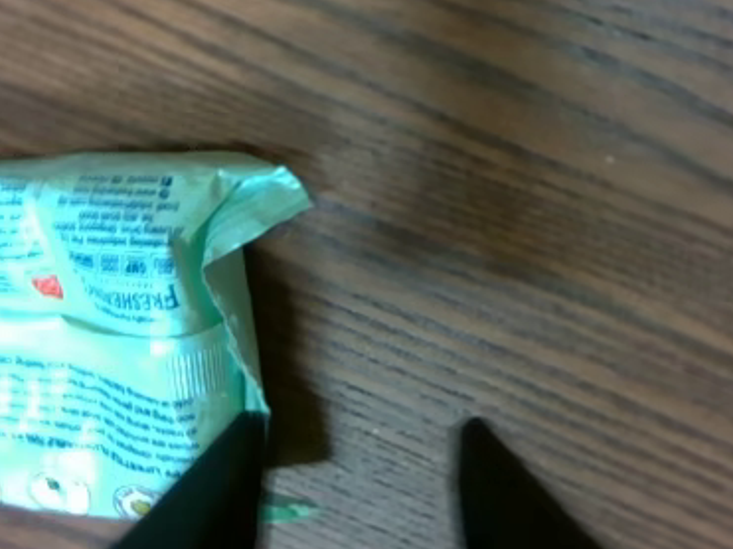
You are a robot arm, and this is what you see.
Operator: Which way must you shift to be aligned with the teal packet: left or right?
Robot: Left.
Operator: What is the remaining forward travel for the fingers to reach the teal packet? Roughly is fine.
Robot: 3cm.
